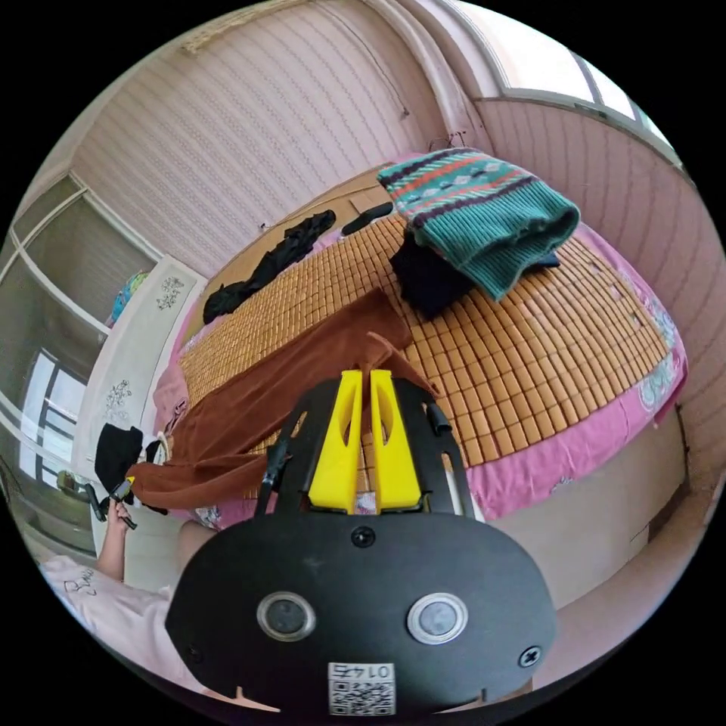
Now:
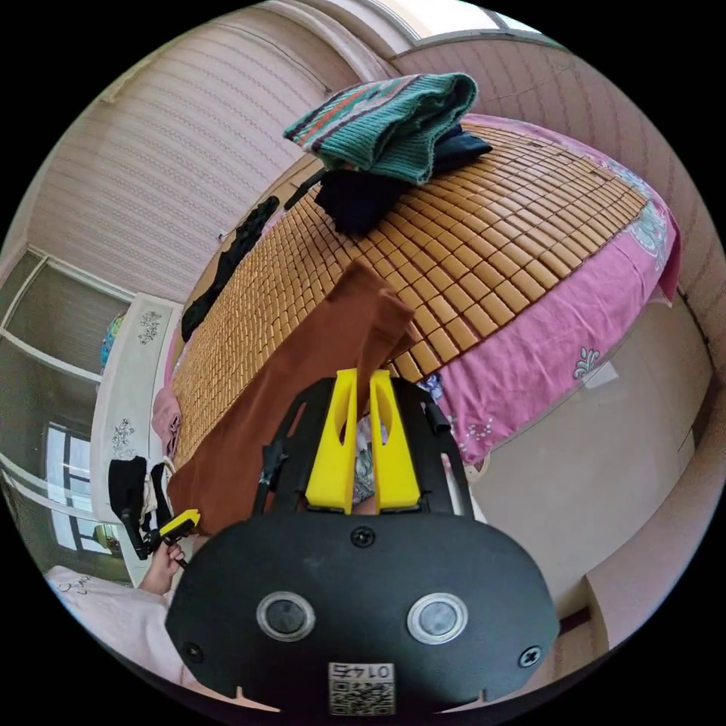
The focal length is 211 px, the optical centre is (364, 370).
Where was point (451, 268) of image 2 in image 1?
[496, 389]
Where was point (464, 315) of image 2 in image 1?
[494, 434]
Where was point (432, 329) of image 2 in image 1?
[469, 437]
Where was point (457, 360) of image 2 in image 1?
[480, 466]
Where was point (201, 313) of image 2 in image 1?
[231, 304]
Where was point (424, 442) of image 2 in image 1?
on the gripper
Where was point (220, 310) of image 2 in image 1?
[255, 313]
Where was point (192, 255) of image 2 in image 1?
[230, 235]
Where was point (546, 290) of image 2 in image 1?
[555, 432]
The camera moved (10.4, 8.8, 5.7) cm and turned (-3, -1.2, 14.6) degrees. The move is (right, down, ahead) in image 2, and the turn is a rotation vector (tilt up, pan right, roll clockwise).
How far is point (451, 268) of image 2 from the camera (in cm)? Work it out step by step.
Match in image 1: (496, 389)
Lens distortion: too large to triangulate
Depth by eye ~ 23.2 cm
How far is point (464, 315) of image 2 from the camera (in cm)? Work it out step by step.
Match in image 1: (494, 434)
Lens distortion: too large to triangulate
Depth by eye ~ 21.2 cm
